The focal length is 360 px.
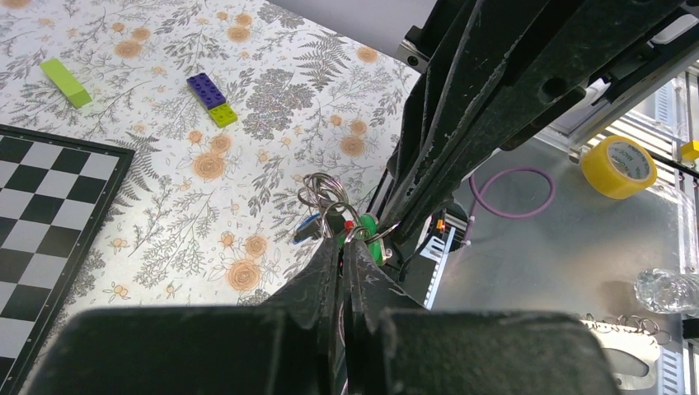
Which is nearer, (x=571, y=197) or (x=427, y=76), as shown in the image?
(x=427, y=76)

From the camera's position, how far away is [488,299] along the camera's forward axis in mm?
497

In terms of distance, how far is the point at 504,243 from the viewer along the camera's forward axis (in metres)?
0.542

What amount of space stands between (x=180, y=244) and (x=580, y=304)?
57.2cm

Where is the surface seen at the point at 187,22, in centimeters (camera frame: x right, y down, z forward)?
(-29.1, -31.8, 62.4)

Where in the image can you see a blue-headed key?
(307, 225)

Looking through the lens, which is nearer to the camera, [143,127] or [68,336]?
[68,336]

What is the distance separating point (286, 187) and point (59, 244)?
0.279 metres

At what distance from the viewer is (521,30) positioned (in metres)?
0.111

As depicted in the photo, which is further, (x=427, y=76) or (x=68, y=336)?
(x=427, y=76)

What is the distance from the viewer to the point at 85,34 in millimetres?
574

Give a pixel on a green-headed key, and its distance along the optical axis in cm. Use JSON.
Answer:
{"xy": [372, 226], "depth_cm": 15.3}

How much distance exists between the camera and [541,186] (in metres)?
0.605

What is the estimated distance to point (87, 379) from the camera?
29mm

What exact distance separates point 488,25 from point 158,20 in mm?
682

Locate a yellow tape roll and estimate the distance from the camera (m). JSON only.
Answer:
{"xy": [618, 167], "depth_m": 0.611}

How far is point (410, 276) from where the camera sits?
48.8 centimetres

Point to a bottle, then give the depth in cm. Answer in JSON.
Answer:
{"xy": [669, 290], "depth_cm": 49.6}

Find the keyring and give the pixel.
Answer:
[321, 192]

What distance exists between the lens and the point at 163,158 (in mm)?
503

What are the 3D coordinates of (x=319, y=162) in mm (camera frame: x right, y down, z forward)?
(-49, -60, 546)

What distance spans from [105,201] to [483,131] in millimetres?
477
